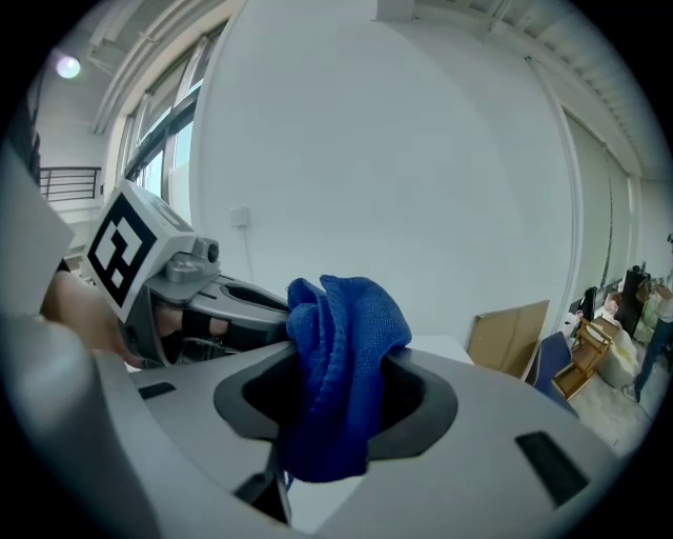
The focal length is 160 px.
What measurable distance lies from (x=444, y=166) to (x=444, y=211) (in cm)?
17.4

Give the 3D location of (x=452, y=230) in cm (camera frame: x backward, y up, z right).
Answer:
(-53.4, 13.8, 45.3)

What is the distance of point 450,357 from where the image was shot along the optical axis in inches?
14.80

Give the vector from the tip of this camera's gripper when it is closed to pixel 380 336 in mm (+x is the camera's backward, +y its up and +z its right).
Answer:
(21, 12, 32)

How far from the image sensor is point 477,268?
548 mm

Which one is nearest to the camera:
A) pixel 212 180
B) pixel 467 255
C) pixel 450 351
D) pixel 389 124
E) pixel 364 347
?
pixel 364 347

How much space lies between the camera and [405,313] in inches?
25.34

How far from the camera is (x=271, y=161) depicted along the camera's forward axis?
1.858 feet

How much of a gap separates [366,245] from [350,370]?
545 mm

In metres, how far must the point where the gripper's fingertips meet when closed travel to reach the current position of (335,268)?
0.533

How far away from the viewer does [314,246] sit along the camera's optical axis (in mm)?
630

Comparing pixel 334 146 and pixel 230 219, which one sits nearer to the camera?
pixel 334 146

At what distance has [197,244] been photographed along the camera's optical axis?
11.5 cm

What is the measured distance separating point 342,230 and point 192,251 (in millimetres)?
522

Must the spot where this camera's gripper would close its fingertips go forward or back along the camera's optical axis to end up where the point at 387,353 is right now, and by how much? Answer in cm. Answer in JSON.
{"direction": "back", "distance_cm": 2.4}

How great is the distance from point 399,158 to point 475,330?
2.765 feet

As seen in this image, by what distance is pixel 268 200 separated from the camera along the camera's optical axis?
60.9cm

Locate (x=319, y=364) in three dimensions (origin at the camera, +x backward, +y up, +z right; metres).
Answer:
(-0.085, -0.059, -0.011)

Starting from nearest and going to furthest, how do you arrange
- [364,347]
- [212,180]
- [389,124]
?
[364,347], [389,124], [212,180]

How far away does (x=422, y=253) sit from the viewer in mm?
574

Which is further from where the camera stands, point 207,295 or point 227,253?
point 227,253

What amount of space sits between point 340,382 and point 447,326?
2.590ft

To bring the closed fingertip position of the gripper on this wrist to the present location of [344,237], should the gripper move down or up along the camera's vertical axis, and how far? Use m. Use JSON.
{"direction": "up", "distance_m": 0.160}

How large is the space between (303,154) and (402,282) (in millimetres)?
649

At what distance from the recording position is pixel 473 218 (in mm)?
506

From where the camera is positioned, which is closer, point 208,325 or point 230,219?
point 208,325

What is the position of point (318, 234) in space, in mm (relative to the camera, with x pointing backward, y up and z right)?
(-615, 122, -75)
